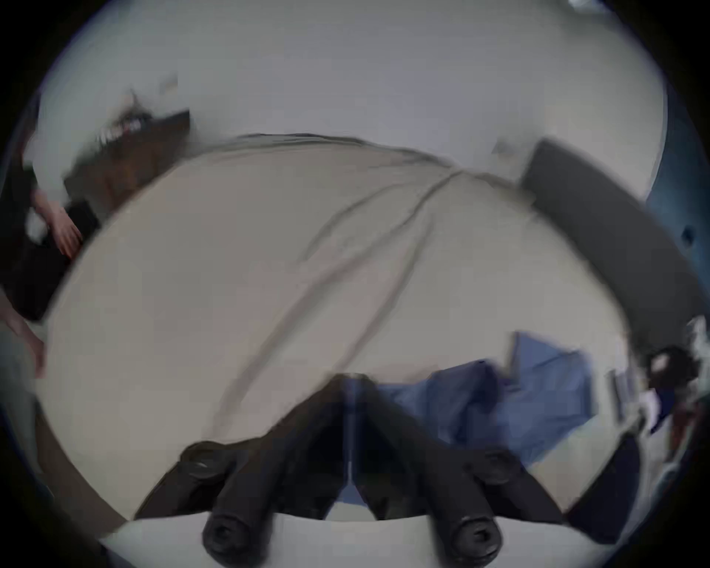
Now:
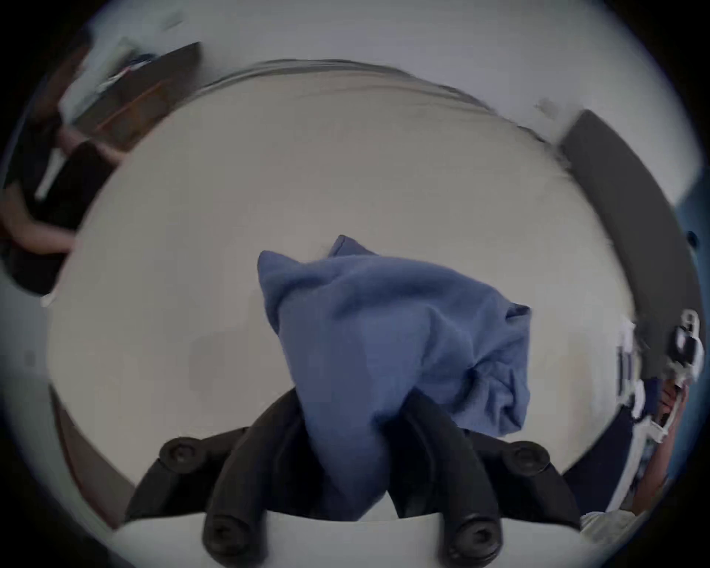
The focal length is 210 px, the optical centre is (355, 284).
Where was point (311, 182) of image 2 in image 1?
[218, 265]
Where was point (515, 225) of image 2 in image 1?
[419, 278]
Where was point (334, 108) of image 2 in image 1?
[266, 192]
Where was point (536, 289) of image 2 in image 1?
[440, 344]
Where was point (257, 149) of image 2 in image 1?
[194, 237]
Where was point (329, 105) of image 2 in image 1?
[263, 190]
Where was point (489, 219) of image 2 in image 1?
[380, 278]
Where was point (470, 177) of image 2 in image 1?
[372, 238]
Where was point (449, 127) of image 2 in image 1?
[374, 191]
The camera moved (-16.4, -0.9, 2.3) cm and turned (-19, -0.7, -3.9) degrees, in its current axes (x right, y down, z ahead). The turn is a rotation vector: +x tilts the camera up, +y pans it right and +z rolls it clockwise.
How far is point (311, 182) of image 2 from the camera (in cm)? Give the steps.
In image 1: (218, 265)
Lens distortion: too large to triangulate
Depth ≈ 25.9 cm
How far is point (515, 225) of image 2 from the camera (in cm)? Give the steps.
In image 1: (419, 278)
Lens distortion: too large to triangulate
Depth ≈ 28.8 cm
